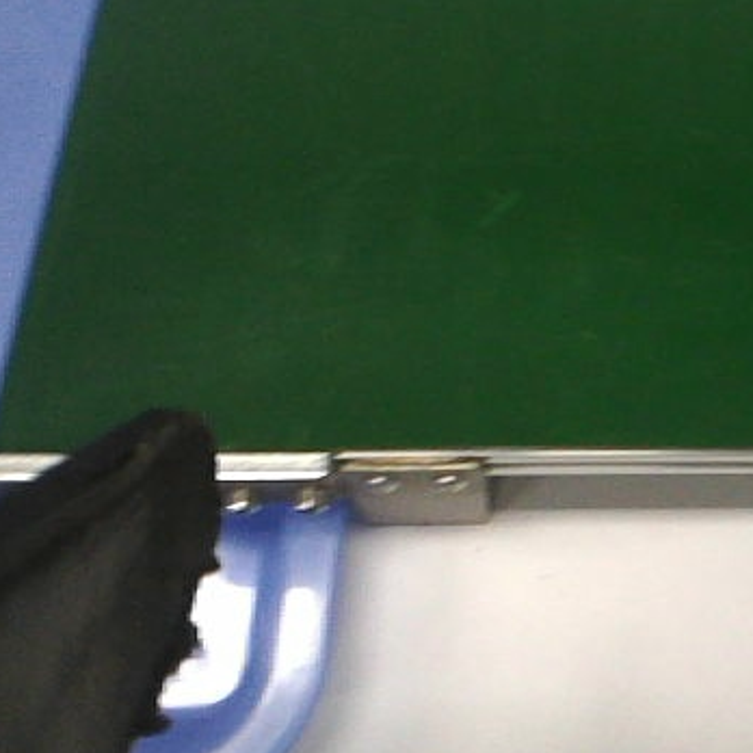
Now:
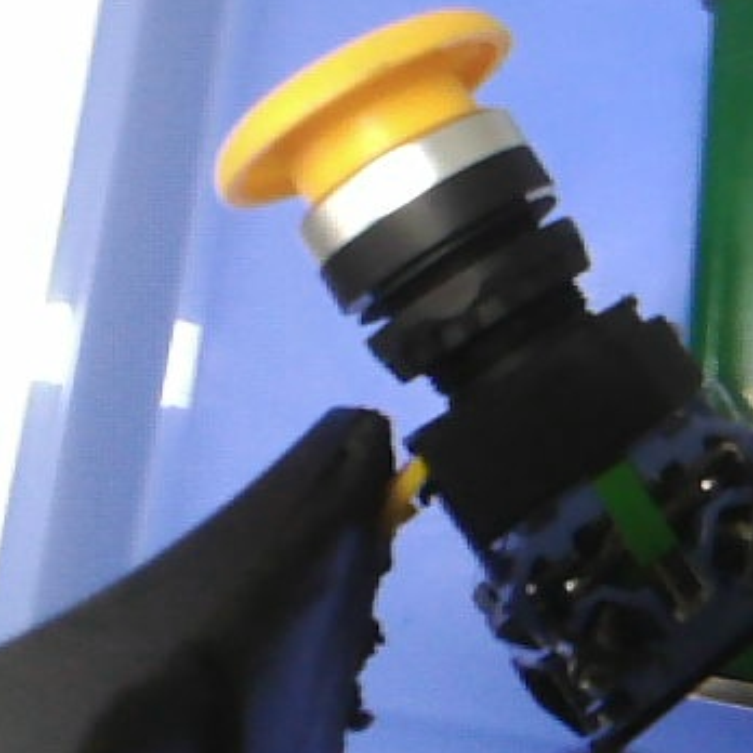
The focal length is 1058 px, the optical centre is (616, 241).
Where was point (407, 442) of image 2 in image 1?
out of view
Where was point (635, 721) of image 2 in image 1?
on the gripper
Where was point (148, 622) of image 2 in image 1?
on the gripper
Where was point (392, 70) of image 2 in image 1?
out of view
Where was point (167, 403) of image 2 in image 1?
out of view
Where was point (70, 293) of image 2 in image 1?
out of view
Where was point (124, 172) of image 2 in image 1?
out of view
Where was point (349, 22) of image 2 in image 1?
out of view
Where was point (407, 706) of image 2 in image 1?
out of view
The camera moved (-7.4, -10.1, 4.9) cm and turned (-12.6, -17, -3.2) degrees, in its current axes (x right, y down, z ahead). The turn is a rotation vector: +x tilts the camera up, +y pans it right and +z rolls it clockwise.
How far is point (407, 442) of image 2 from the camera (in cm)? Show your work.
In image 1: out of view, so can't triangulate
Depth by eye ≈ 11.4 cm
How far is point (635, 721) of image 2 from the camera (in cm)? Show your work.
In image 1: it moves with the camera, so can't triangulate
Depth by eye ≈ 11.2 cm
